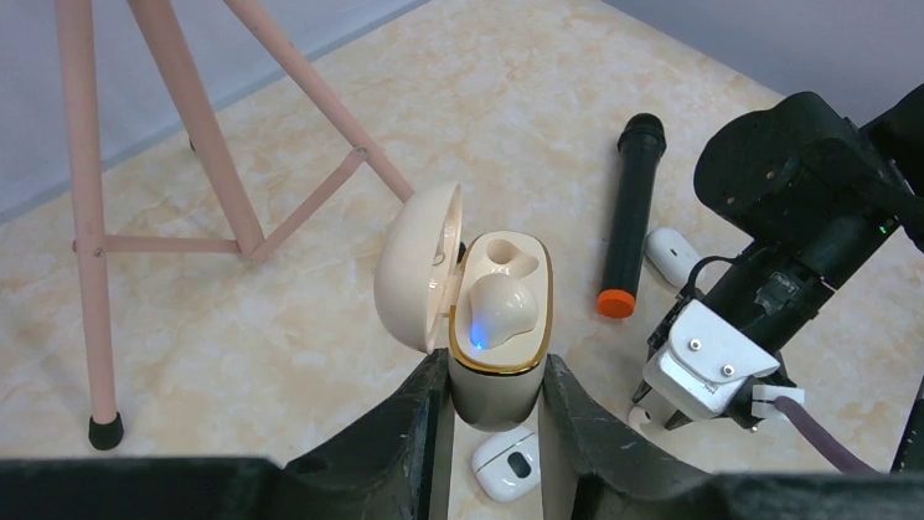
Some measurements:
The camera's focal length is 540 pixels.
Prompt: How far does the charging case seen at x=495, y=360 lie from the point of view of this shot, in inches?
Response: Roughly 4.4 in.

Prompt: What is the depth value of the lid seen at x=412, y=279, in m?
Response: Roughly 0.110 m.

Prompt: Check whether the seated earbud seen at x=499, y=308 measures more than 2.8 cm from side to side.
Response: No.

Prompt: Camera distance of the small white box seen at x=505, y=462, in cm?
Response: Roughly 37.6 cm.

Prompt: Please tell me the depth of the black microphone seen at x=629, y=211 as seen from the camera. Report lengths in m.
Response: Roughly 0.506 m.

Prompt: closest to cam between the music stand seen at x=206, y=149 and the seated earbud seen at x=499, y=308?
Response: The seated earbud.

